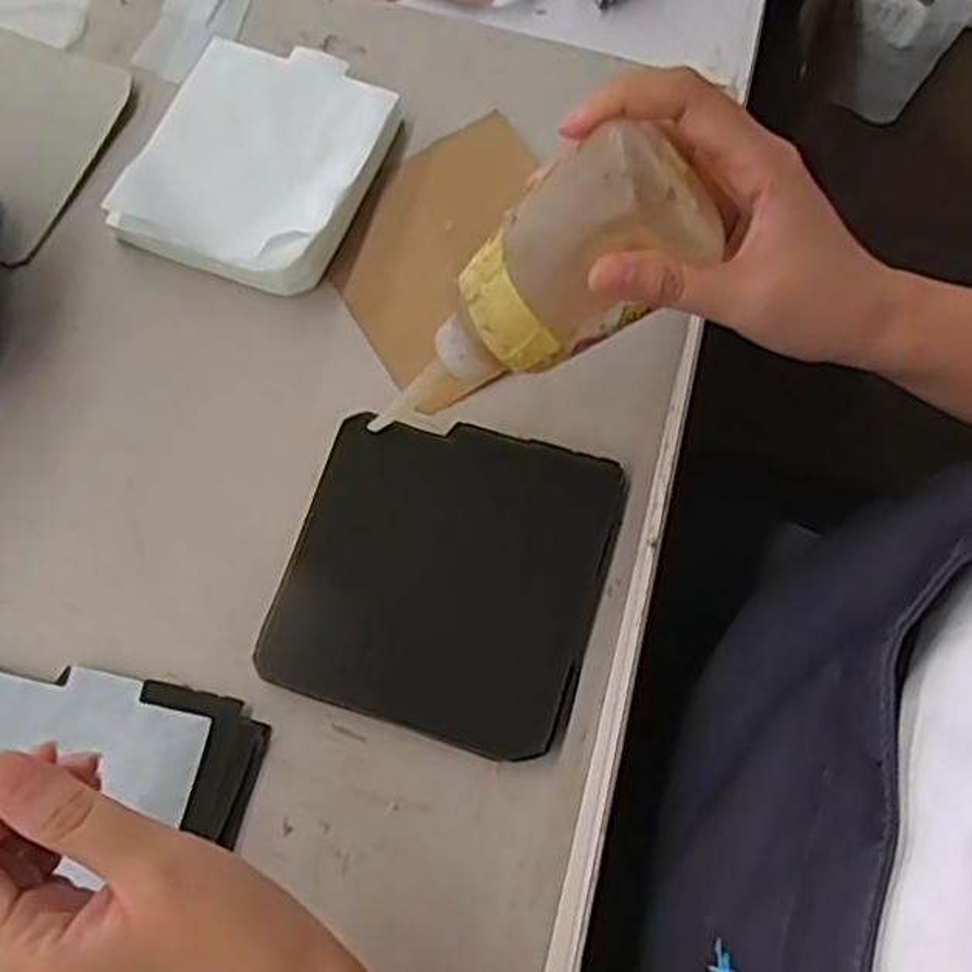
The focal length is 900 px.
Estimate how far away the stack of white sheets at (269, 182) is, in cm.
46.1
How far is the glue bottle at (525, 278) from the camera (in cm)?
35.4
